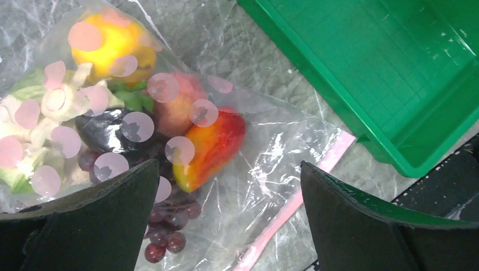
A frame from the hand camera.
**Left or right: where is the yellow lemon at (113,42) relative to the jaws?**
Left

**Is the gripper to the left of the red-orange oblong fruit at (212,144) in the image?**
No

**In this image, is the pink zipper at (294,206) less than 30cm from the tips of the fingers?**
Yes

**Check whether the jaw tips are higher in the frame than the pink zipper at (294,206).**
Yes

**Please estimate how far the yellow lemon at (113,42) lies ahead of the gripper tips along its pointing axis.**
12.0cm

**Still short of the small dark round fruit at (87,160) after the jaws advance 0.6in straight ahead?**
Yes

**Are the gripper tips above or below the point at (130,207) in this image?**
Above

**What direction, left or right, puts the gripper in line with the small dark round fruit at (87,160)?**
Left

